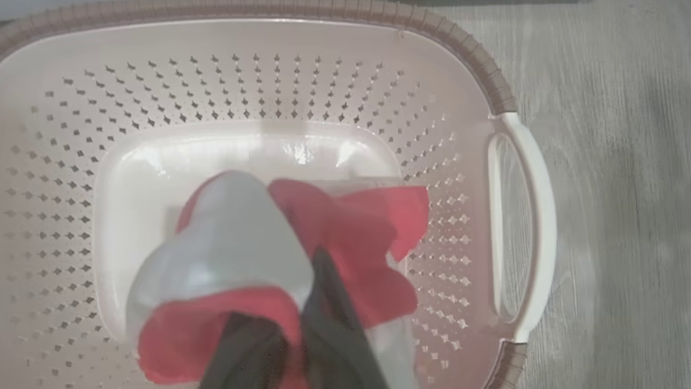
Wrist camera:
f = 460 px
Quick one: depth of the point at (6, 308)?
Around 27.0 centimetres.

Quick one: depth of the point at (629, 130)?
Around 45.7 centimetres.

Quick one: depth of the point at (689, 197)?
Around 45.8 centimetres.

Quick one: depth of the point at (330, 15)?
Around 26.5 centimetres.

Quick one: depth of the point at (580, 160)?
Around 44.7 centimetres.

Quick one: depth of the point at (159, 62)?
Around 29.4 centimetres.

